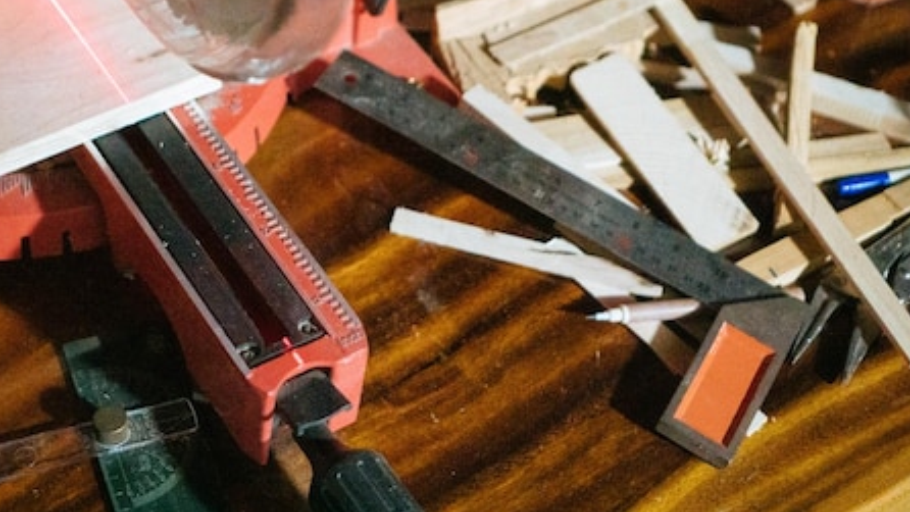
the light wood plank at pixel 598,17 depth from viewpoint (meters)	1.29
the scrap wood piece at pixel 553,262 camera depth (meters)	1.19
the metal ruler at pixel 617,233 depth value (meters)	1.18
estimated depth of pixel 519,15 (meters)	1.30
